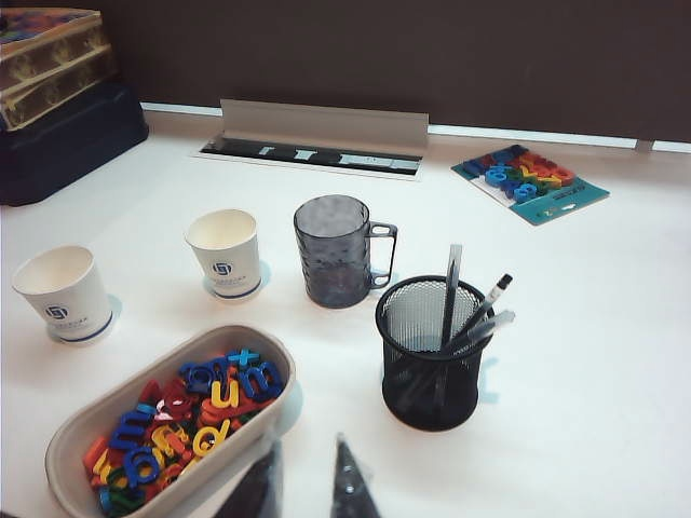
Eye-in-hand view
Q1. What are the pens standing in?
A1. The pens are in the black mesh holder.

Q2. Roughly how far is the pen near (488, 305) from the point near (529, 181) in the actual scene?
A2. 0.37 metres.

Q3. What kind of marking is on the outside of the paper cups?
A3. A blue logo with small text

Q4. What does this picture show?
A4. A white table holds two paper cups, a clear grey mug, a black pen holder, a tray of colorful plastic letters and a pack of more letters, with some boxes at the back left.

